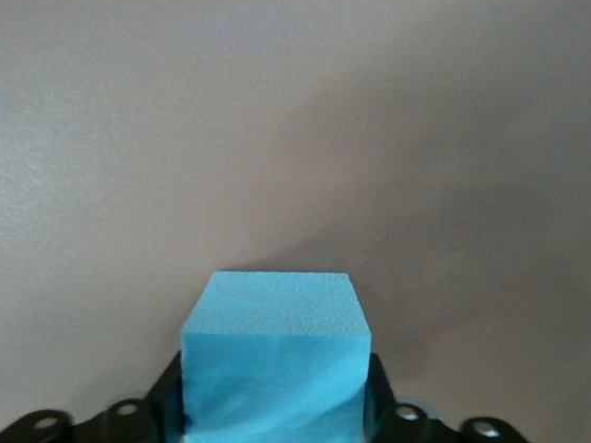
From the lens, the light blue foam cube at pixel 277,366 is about 126mm away.
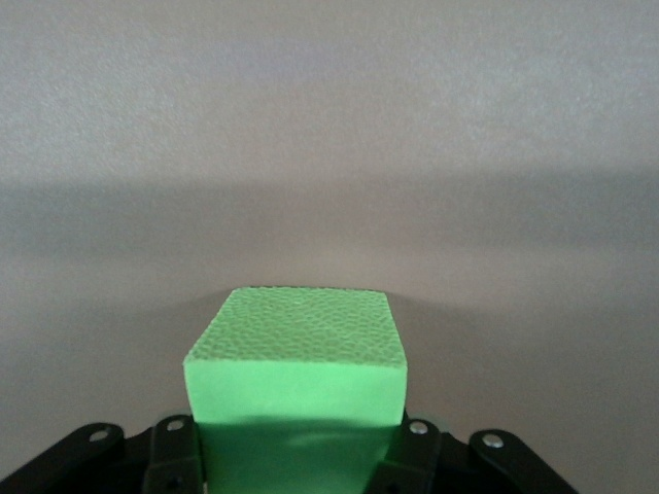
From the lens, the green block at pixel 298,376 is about 106mm away.
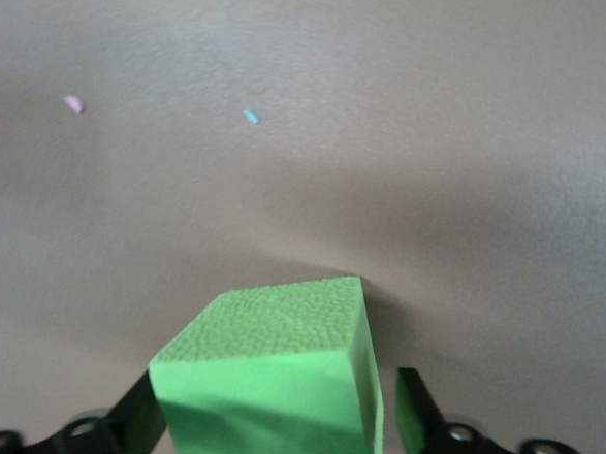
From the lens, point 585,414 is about 155mm away.
